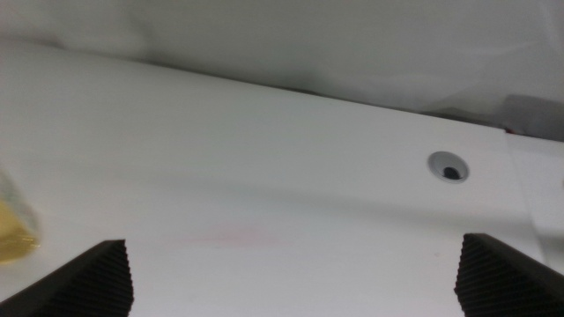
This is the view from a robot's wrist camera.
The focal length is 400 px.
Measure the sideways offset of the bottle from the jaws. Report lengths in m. Left: 0.270 meters.
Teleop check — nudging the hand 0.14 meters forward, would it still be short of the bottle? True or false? True.
